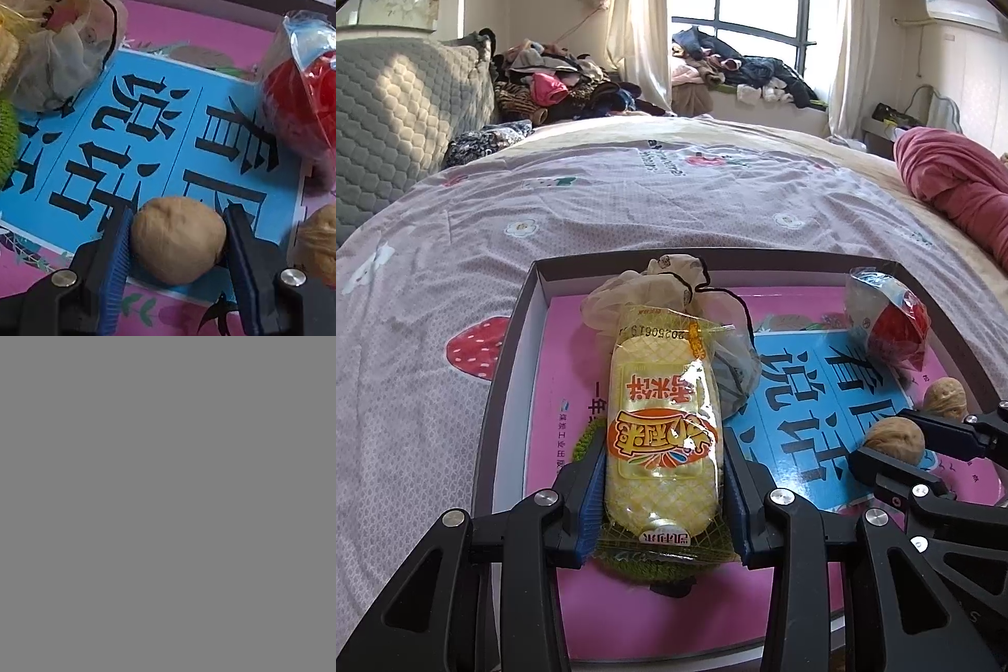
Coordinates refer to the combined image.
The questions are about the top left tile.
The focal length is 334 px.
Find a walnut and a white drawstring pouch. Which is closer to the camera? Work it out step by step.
Walnut: at (175, 246), depth ≈ 9.8 cm
White drawstring pouch: at (69, 43), depth ≈ 15.1 cm
Comparison: 9.8 < 15.1
Closer to the camera: walnut
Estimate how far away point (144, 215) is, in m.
0.106
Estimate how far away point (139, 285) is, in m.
0.117
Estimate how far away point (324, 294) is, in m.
0.065
